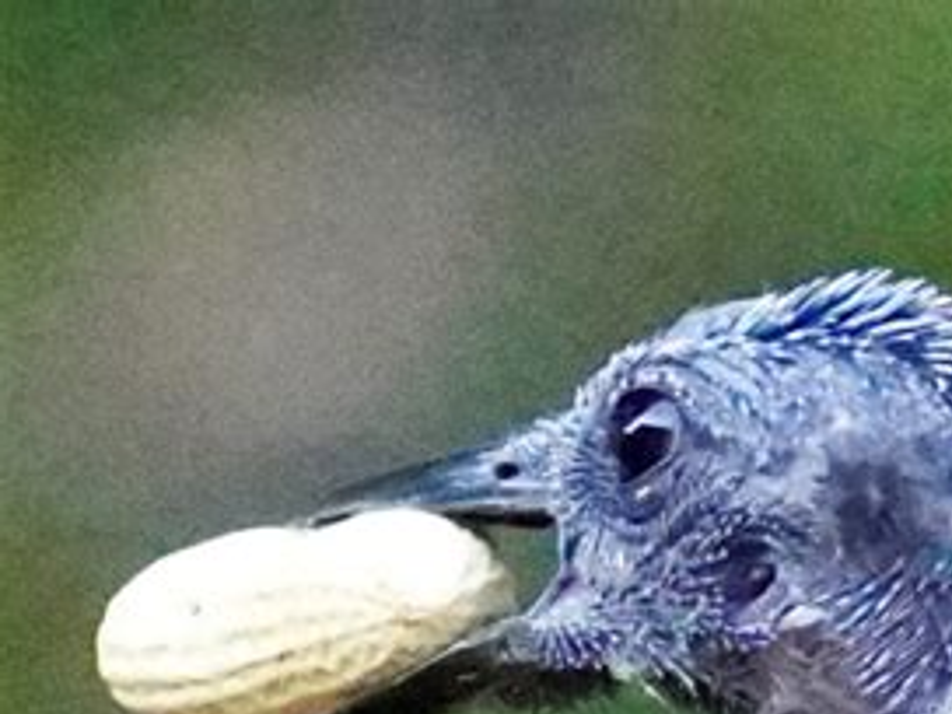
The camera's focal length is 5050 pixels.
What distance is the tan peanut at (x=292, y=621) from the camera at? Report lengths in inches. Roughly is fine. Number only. 16
